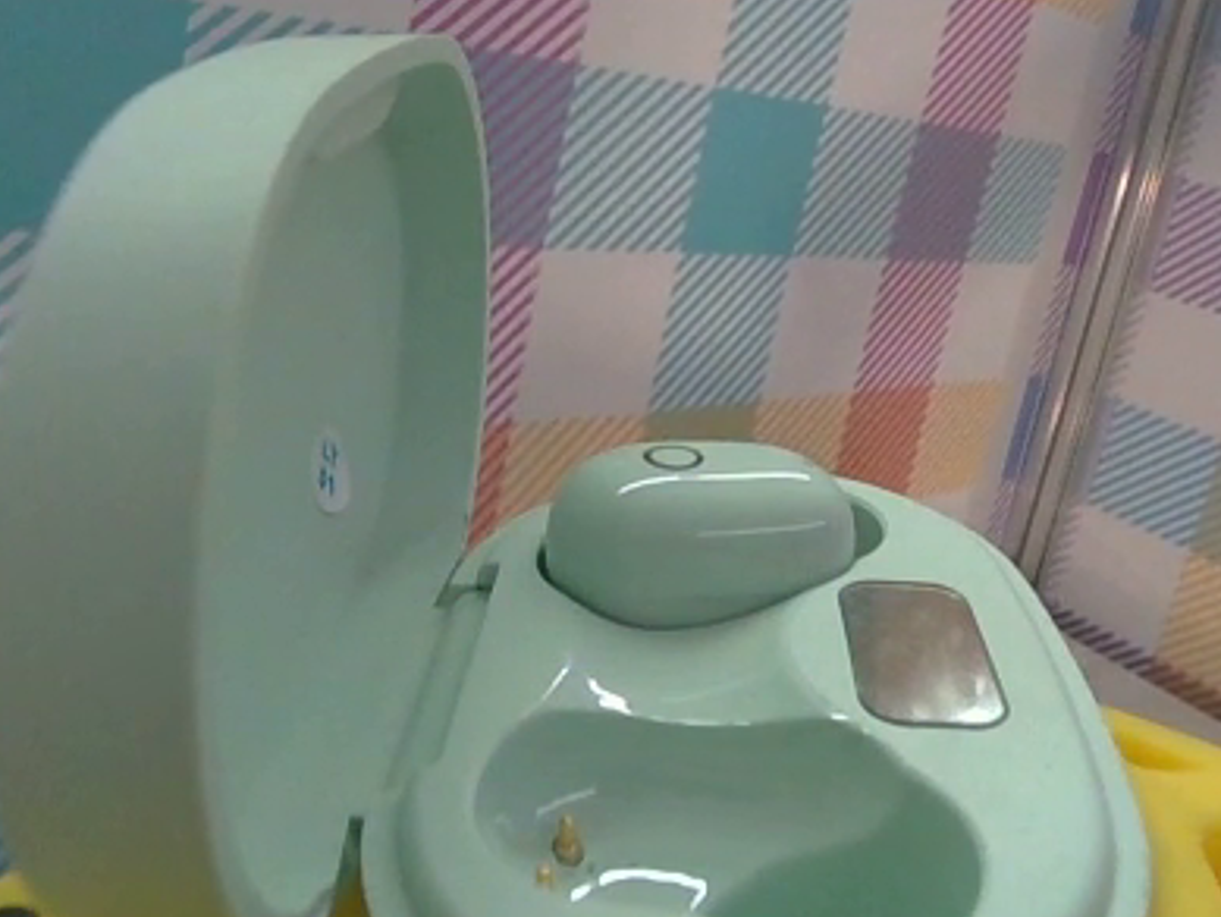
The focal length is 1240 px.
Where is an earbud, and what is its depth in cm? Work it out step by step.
Location: (682, 532)
Endpoints: (547, 535), (852, 535)
Size in the image = 852 − 547 = 305 px
Actual size ≈ 2.1 cm
Depth = focal length × actual size / size in the image = 1240 × 2.1 / 305 = 8.5 cm
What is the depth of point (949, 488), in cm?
91.7
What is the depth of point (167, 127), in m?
0.055
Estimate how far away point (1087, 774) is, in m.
0.066
